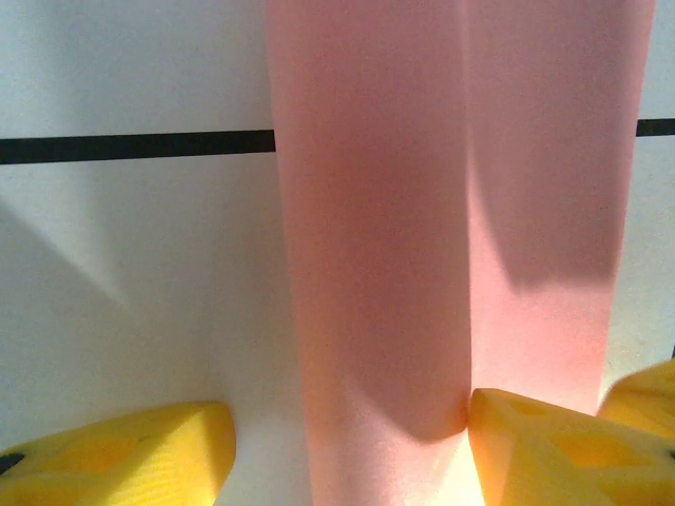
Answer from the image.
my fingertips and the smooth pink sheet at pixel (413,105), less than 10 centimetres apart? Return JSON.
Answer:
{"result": true}
